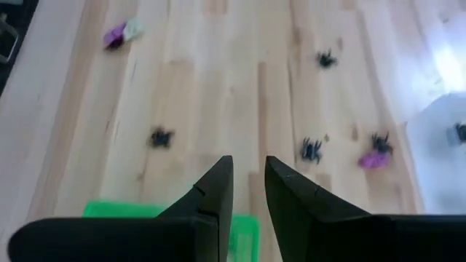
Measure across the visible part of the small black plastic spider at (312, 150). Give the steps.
Real size ≈ 2.4 cm
Endpoints: (302, 148), (320, 153)
Size in the image = √((320 − 302)² + (153 − 148)²) = 19 px
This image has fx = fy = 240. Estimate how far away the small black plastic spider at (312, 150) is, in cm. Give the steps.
Distance from the camera = focal length × real size / size in the image = 240 × 2.4 / 19 = 30.3 cm
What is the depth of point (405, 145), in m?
0.303
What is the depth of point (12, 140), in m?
0.269
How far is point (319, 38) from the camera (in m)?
0.352
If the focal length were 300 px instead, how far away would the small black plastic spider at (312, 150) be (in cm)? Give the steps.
Distance from the camera = focal length × real size / size in the image = 300 × 2.4 / 19 = 37.9 cm
